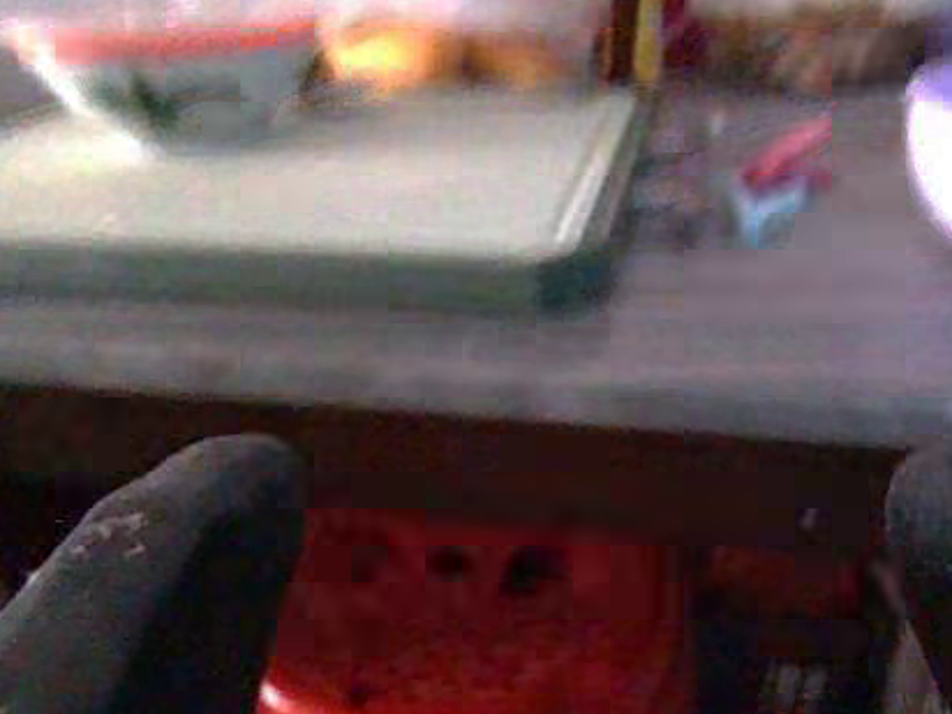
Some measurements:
The actual length of the bowl at pixel 169,82 is close to 12.3 centimeters.
Looking through the camera, the bowl at pixel 169,82 is about 43.0 centimeters away.
